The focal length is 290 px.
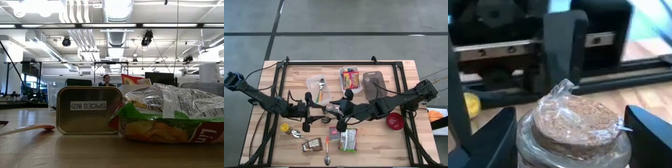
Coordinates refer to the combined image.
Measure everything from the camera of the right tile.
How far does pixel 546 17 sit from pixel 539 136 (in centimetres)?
9.9

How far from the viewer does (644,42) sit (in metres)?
0.804

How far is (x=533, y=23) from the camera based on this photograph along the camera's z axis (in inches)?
7.42

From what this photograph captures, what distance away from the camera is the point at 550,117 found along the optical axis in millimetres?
93

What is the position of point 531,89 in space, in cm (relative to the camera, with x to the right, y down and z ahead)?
(-5.8, 0.9, 59.1)

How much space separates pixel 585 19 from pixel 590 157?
109mm

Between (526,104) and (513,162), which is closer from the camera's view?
(513,162)

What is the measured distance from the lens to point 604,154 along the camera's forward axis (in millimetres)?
86

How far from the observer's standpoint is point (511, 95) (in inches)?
23.35

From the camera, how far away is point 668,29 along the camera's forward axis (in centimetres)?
273.1

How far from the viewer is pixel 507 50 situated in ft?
0.614

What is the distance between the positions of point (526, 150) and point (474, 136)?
0.053 ft

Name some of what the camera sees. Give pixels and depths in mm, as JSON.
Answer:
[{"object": "cork-topped jar", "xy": [573, 156], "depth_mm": 84}]

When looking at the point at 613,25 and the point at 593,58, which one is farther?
the point at 593,58

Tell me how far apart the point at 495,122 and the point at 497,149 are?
0.018 m

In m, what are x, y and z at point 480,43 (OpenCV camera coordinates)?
(-0.050, -0.025, 0.182)

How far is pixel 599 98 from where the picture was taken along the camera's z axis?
2.078 ft

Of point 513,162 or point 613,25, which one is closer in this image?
point 513,162
